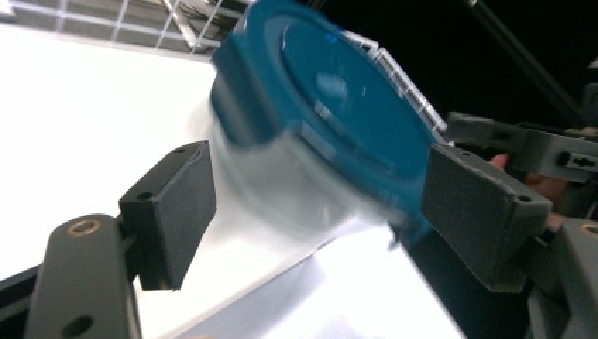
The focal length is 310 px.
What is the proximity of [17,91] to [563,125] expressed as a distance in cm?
136.7

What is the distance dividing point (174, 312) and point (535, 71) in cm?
125.4

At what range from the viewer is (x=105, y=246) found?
6.4cm

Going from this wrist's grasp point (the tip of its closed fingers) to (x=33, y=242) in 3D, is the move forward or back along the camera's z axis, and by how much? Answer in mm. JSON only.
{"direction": "forward", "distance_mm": 143}

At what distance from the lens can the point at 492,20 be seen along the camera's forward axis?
104.3 centimetres

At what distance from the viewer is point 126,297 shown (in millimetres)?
53

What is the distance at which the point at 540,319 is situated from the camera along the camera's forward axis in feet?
0.21

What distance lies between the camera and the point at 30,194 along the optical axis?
0.27 metres

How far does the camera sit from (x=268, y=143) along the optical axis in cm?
11.9

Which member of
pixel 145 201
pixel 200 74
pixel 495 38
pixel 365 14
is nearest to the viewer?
pixel 145 201

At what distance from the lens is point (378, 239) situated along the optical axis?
579mm

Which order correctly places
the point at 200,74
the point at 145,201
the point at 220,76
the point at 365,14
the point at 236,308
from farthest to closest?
the point at 365,14 > the point at 200,74 > the point at 236,308 > the point at 220,76 > the point at 145,201

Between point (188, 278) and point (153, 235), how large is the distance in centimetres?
26.8

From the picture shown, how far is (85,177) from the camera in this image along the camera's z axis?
0.31 m

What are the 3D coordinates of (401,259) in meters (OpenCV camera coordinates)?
(0.196, 0.172, 0.587)

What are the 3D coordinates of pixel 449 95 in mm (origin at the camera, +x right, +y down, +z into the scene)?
(578, -286, 1174)

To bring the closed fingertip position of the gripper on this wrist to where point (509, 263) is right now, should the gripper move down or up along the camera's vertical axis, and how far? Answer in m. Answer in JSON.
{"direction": "down", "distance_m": 0.029}

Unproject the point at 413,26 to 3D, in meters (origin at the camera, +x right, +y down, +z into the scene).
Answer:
(0.448, -0.561, 1.189)

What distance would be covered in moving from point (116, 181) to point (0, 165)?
0.293 ft

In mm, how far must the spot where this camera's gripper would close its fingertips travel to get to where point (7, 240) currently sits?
279

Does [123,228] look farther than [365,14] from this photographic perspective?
No

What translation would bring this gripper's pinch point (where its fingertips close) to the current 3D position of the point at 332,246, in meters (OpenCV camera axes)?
(0.048, 0.127, 0.382)

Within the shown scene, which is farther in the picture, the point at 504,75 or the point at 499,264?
the point at 504,75

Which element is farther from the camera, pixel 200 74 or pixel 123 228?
pixel 200 74

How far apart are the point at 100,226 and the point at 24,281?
1.7 centimetres

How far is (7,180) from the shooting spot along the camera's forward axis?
26.5 cm

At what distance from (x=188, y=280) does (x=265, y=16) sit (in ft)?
0.87
